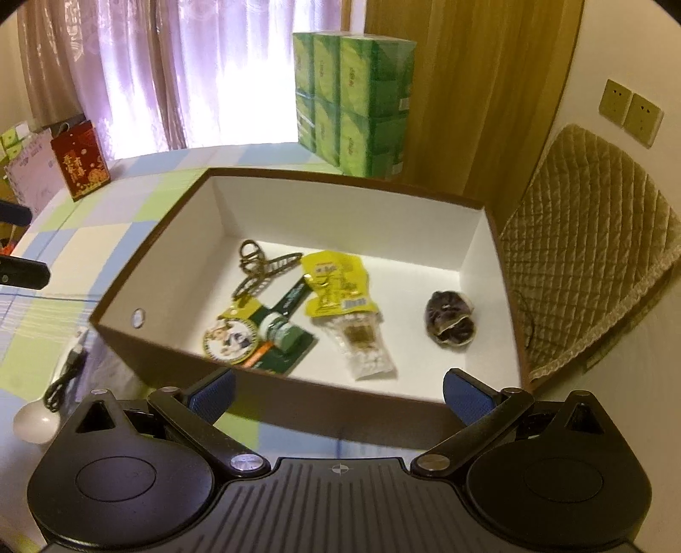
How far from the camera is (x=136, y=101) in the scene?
1.141m

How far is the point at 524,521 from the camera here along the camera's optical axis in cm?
3.6

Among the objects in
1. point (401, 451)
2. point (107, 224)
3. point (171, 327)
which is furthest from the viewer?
point (107, 224)

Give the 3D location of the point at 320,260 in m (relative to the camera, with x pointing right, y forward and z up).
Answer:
(-0.023, 0.390, 0.043)

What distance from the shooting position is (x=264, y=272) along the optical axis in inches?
15.71

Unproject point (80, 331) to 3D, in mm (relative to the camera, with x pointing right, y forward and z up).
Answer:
(-351, 325, -50)

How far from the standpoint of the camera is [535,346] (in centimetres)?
61.8

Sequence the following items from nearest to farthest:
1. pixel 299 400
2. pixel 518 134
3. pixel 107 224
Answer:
pixel 299 400, pixel 107 224, pixel 518 134

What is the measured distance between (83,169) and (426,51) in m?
0.772

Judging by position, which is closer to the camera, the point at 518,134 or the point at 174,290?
the point at 174,290

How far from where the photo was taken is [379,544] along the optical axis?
37mm

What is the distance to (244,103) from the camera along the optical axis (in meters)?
1.311

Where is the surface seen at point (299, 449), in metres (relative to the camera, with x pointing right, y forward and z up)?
(-0.036, 0.265, -0.141)

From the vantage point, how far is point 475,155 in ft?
2.283

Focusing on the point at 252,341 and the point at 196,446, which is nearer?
the point at 196,446

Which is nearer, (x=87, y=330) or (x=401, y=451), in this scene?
(x=401, y=451)

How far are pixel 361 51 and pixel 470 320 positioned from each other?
402 millimetres

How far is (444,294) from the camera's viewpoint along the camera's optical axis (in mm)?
342

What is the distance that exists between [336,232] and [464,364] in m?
0.226

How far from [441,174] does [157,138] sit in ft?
4.732

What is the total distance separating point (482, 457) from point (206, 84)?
169.4 cm

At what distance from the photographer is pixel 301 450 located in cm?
26.5

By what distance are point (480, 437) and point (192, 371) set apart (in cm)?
20.6
